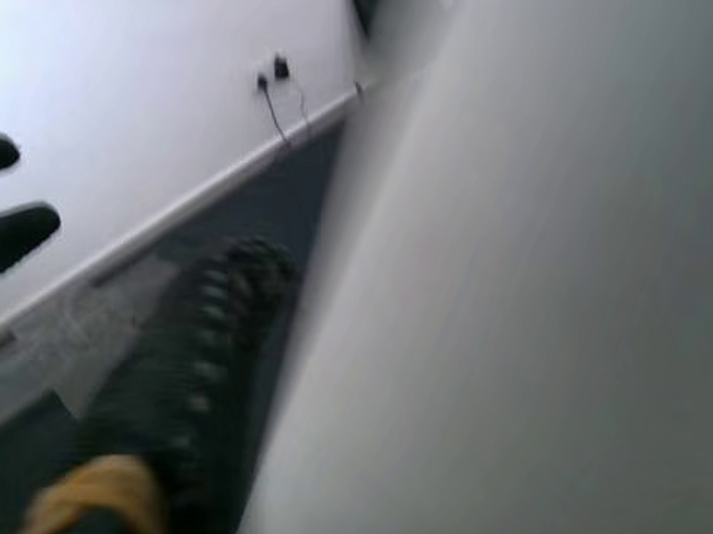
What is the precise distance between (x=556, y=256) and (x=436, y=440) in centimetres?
2.6

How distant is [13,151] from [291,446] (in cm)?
29.0

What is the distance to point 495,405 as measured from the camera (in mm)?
70

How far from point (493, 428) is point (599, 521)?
0.057 feet

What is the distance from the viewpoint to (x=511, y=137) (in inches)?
2.61

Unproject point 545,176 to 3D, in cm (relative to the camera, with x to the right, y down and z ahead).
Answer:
(2.1, -1.0, 6.6)

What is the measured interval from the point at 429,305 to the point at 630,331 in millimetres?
23

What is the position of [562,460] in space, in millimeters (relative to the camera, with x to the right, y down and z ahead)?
(24, 23, 71)

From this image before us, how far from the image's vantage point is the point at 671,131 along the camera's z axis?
2.54 inches

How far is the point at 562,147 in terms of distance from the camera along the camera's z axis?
0.066m

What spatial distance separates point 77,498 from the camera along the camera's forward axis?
68mm

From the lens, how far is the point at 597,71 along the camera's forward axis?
0.064 metres

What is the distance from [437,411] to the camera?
0.071 meters

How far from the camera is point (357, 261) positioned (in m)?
0.071

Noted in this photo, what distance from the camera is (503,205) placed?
67 mm

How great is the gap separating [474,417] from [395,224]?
0.024 metres

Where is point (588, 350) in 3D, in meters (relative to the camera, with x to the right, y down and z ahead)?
(0.027, 0.009, 0.069)
